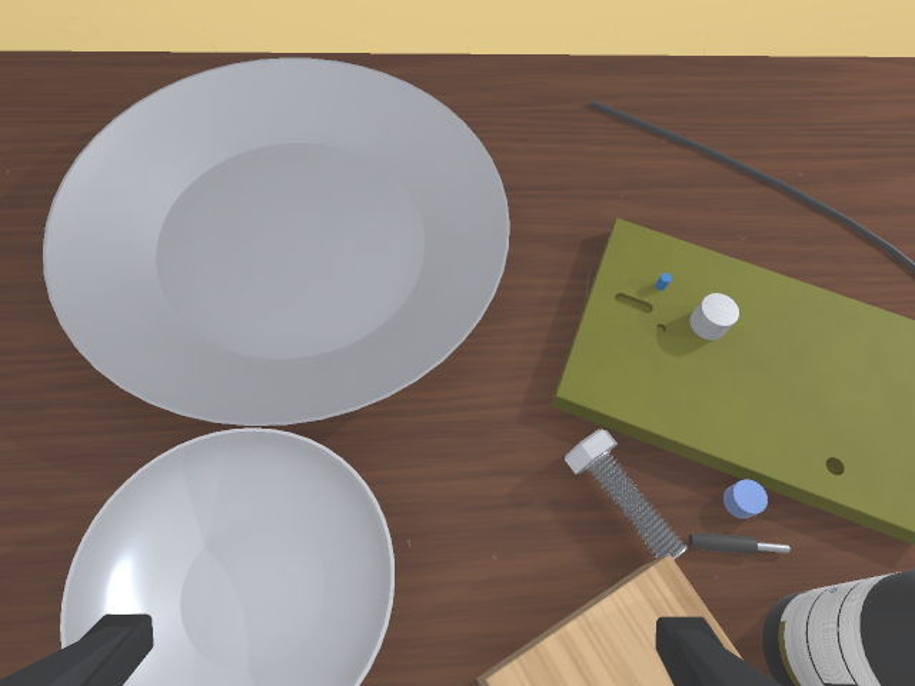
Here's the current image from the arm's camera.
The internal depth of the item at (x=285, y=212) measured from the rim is 1 in.
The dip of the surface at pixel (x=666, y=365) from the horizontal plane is 0°.
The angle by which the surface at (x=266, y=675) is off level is 25°.
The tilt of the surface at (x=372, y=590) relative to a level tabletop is 45°.
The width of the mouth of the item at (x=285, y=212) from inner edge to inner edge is 10 in.
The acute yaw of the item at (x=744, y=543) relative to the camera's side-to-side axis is 4°.
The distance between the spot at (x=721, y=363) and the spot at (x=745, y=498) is 3 in.
